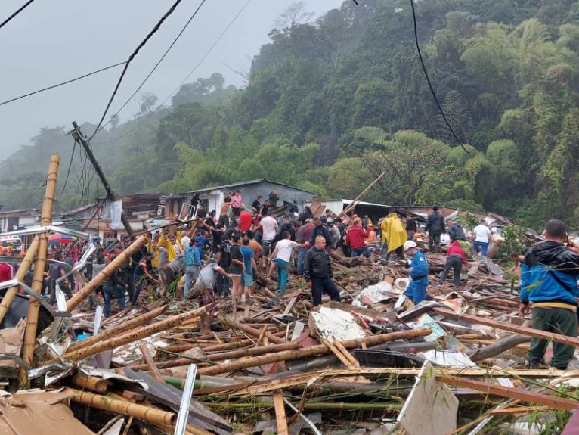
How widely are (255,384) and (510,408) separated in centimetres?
213

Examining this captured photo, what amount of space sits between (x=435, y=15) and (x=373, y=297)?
53.1 meters

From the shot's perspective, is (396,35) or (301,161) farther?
(396,35)

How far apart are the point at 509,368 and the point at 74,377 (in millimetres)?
3663

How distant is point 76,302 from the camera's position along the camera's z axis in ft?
17.4

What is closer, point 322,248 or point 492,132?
point 322,248

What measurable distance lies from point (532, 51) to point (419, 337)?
1635 inches

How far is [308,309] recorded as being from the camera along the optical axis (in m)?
10.1

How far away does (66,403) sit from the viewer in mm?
4107

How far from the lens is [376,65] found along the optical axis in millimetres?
54462

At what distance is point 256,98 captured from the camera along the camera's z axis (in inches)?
2501

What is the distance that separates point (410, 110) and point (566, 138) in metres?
14.3

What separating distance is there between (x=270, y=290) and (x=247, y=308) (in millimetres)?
1849

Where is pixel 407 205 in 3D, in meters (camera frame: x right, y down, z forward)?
(6.54, -0.71, 32.59)

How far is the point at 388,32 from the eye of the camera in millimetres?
57114

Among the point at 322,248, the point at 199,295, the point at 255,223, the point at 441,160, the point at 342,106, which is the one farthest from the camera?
the point at 342,106

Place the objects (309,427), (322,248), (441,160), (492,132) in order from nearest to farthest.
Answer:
1. (309,427)
2. (322,248)
3. (441,160)
4. (492,132)

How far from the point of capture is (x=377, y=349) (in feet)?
19.1

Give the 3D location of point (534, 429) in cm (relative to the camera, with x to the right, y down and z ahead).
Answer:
(164, 142, 408)

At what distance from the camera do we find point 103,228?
2588 centimetres

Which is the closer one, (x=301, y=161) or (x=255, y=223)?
(x=255, y=223)

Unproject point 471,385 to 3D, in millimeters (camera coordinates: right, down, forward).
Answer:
(1358, 1257, 4496)

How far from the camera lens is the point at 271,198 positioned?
659 inches
